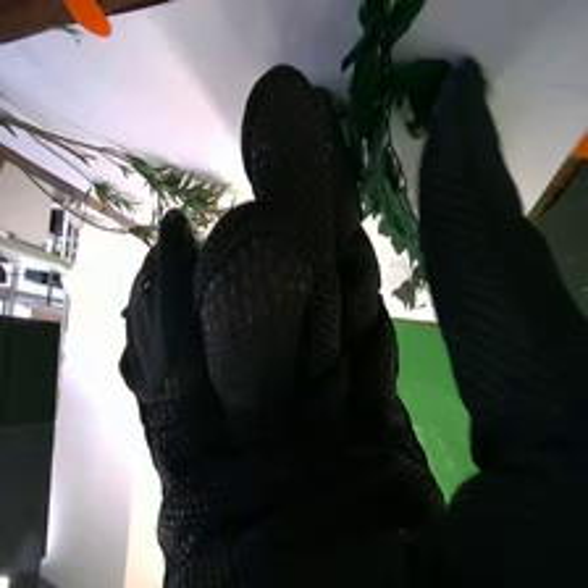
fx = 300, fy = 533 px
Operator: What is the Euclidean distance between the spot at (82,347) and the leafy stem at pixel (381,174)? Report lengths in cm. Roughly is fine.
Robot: 384 cm or so.
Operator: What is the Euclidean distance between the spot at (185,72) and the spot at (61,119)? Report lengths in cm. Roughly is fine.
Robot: 9 cm or so.
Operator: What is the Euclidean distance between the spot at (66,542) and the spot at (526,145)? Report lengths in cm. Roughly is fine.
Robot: 407 cm or so.
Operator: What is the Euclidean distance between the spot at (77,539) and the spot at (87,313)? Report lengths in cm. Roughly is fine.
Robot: 130 cm or so.
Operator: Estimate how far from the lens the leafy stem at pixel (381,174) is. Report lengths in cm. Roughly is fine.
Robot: Maybe 12 cm.
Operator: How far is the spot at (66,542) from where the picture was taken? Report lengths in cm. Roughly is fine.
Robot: Depth: 301 cm.
